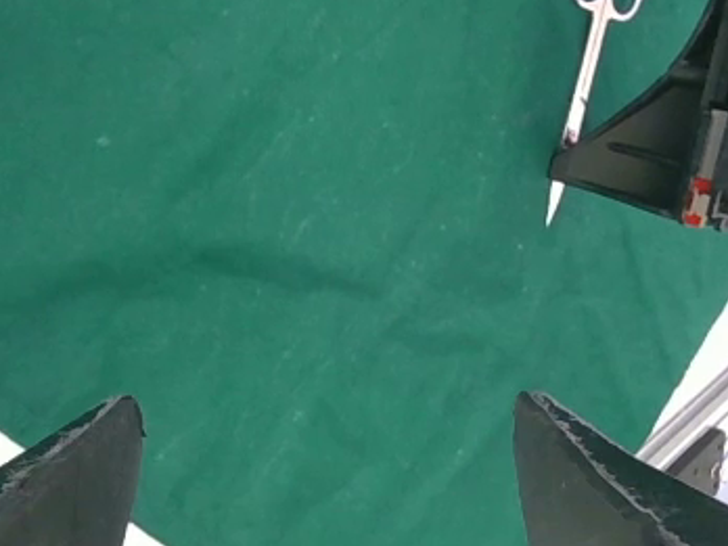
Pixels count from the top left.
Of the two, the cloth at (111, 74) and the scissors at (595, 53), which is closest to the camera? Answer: The cloth.
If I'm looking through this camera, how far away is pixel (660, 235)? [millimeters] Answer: 508mm.
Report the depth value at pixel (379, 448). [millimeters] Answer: 375mm.
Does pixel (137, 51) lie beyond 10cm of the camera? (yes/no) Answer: Yes.
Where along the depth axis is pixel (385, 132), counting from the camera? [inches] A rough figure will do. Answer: 13in.
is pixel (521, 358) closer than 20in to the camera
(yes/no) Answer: Yes.
